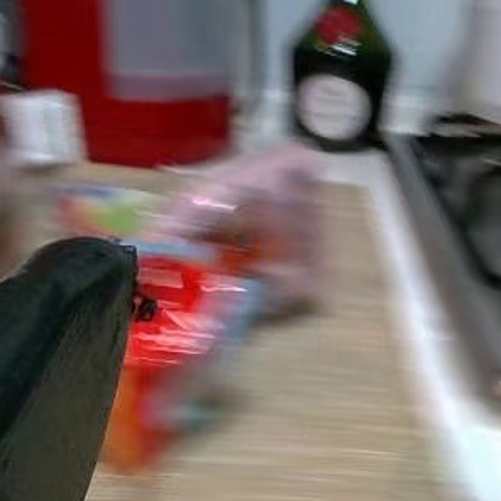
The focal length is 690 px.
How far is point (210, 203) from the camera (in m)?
0.222
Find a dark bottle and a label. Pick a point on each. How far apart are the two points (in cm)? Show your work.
Dark bottle: at (342, 56), depth ≈ 57.3 cm
Label: at (332, 104), depth ≈ 58.2 cm
Gap across the image ≈ 3.9 cm
Depth gap = 58.2 − 57.3 = 0.9 cm
Straight-line distance = √(gap across the image² + depth gap²) = √(3.9² + 0.9²) = 4.0 cm
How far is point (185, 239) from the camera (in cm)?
21.0
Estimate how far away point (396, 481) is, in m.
0.180
